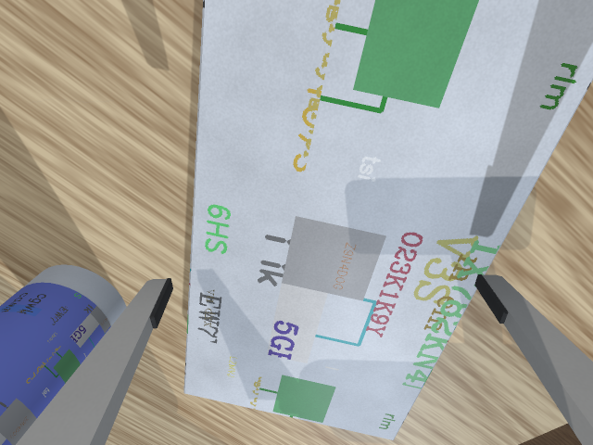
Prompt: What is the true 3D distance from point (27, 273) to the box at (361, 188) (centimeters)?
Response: 18.6 centimeters

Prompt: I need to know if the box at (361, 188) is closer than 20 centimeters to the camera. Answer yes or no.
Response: yes

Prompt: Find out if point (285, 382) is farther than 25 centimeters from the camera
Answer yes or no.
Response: no

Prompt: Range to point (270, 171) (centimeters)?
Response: 12.2 centimeters

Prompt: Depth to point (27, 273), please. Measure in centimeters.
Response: 19.6 centimeters

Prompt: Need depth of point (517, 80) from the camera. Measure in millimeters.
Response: 101 millimeters

